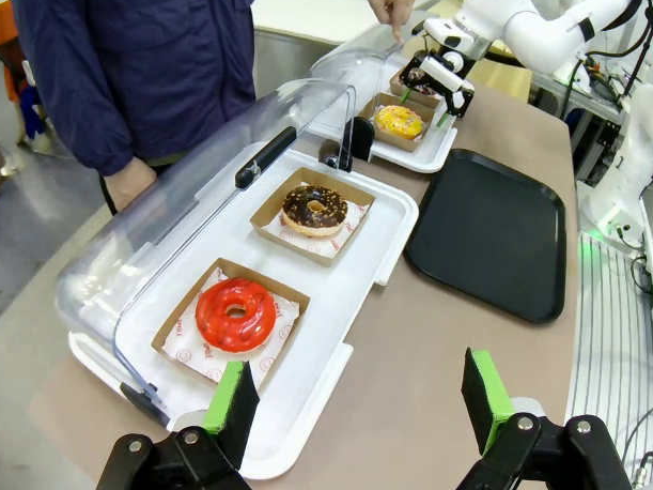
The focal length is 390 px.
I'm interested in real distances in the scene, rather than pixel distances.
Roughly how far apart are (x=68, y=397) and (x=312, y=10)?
1.43 m

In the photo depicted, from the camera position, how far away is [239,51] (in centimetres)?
63.5

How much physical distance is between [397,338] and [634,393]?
55.3 cm

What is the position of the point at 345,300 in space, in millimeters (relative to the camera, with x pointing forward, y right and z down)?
(489, 24, 70)

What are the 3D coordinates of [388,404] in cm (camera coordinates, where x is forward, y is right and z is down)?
(40.7, 6.9, 17.9)

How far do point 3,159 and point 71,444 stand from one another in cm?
246.6

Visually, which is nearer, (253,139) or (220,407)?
(220,407)

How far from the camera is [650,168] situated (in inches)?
26.93

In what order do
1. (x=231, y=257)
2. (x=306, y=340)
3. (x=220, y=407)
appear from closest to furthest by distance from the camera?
(x=220, y=407), (x=306, y=340), (x=231, y=257)

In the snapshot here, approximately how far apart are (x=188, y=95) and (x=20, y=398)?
1.39 metres

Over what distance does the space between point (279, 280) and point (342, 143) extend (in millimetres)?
238

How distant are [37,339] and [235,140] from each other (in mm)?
1498

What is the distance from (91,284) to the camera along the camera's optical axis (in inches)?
11.04

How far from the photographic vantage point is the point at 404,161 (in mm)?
659

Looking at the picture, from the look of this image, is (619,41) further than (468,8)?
Yes

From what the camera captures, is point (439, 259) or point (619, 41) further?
point (619, 41)

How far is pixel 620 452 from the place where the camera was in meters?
0.47

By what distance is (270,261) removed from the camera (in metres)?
0.52

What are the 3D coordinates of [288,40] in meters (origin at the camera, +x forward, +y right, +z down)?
(1.134, -0.125, -0.663)

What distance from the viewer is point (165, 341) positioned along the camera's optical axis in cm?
41.6

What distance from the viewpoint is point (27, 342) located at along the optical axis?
1255mm

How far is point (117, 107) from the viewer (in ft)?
1.80

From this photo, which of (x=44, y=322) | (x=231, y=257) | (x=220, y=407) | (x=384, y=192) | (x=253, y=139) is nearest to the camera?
(x=220, y=407)
